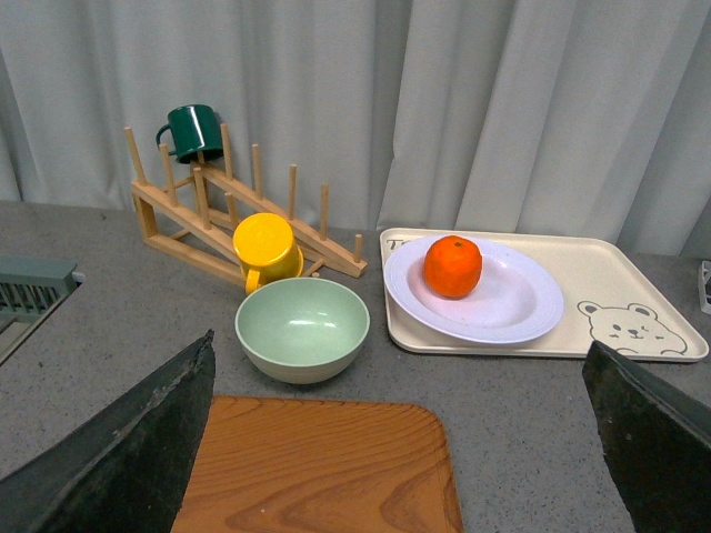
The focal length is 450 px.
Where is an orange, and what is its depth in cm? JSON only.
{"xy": [452, 260], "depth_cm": 55.1}
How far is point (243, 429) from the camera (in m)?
0.401
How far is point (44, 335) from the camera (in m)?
0.503
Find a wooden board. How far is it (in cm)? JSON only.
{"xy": [284, 465], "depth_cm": 37.5}
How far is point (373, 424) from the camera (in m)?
0.414
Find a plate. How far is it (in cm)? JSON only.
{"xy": [514, 305], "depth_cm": 59.4}
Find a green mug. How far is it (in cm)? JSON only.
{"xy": [193, 127], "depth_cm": 65.4}
